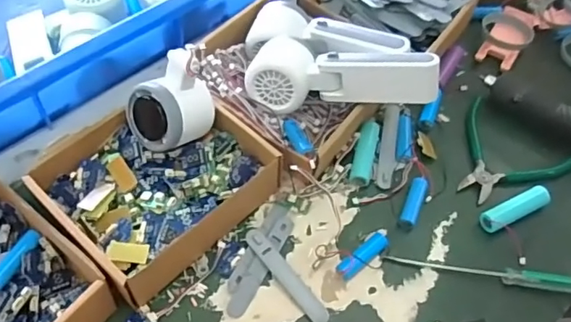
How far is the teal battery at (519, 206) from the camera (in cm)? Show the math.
Opposite edges: (480, 226), (549, 192)
Real size: about 6.9 cm
Size in pixels = sqrt((549 - 480)^2 + (226 - 192)^2) = 77 px
Focal length: about 520 px
Depth = focal length * real size / size in pixels = 520 * 6.9 / 77 = 46.6 cm
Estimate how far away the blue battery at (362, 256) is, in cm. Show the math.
Opposite edges: (340, 274), (386, 235)
Real size: about 4.9 cm
Size in pixels = sqrt((386 - 340)^2 + (274 - 235)^2) = 60 px
Depth = focal length * real size / size in pixels = 520 * 4.9 / 60 = 42.5 cm
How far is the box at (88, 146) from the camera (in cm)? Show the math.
Opposite edges: (78, 244), (231, 113)
Real size: about 17.1 cm
Size in pixels = sqrt((231 - 78)^2 + (244 - 113)^2) = 201 px
Depth = focal length * real size / size in pixels = 520 * 17.1 / 201 = 44.2 cm
